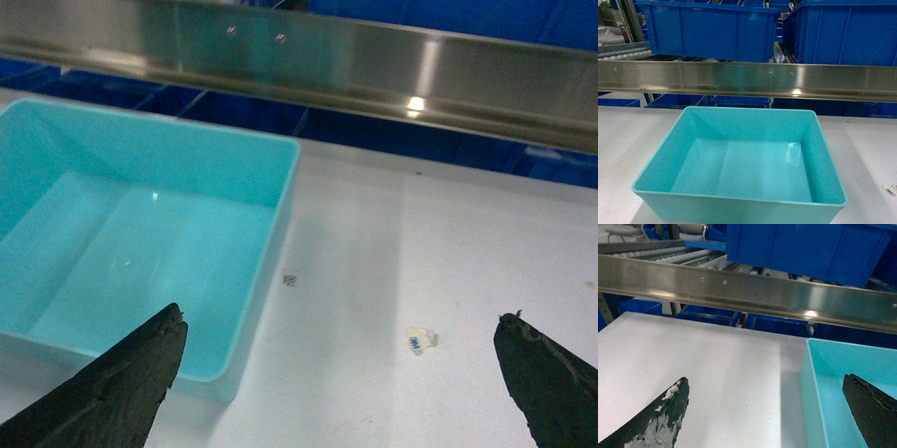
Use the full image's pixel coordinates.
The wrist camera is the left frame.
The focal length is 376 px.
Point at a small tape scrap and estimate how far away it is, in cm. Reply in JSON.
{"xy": [421, 339], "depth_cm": 35.0}
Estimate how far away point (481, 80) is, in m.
0.400
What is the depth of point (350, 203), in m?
0.464
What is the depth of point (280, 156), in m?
0.390
